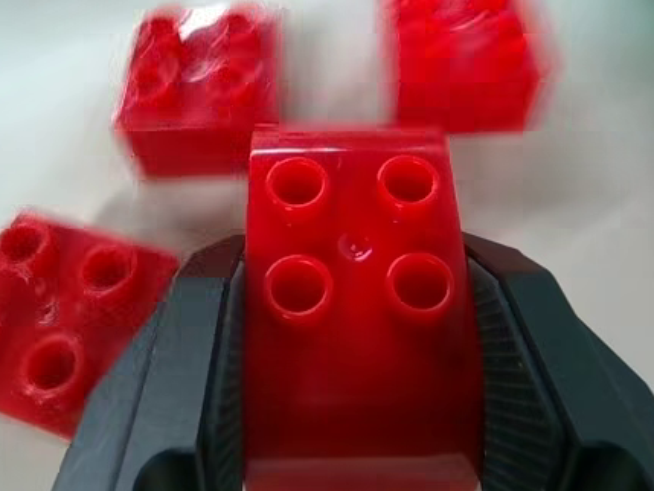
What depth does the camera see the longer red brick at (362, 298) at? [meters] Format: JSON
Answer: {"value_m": 0.079}
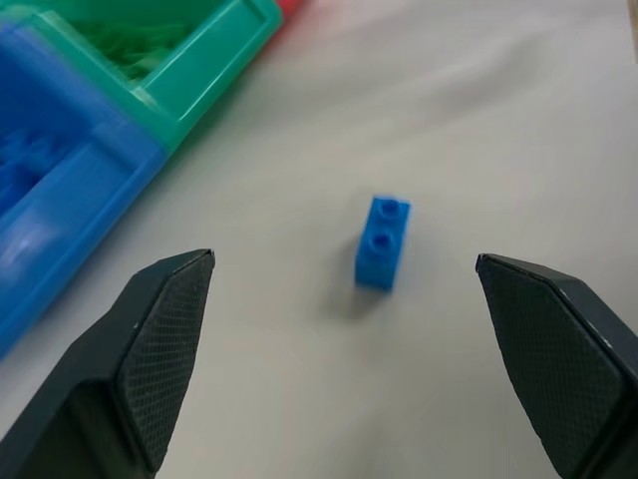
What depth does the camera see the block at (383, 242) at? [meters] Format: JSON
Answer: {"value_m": 0.154}
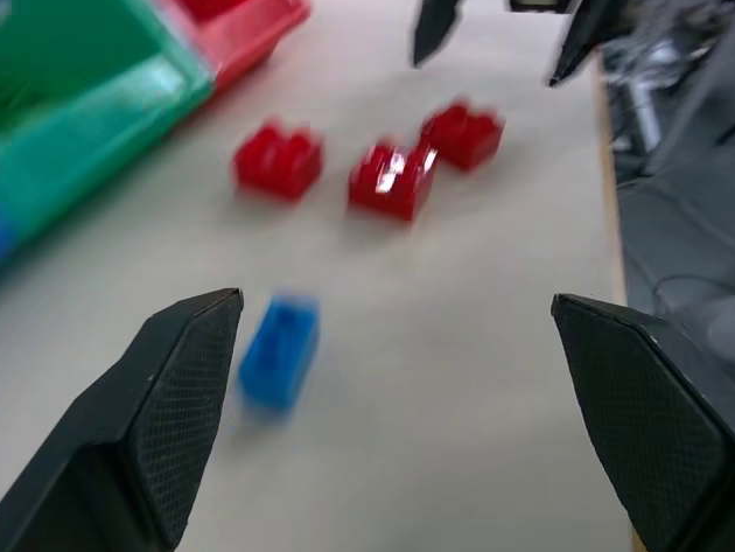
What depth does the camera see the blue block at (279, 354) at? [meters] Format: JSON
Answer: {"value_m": 0.141}
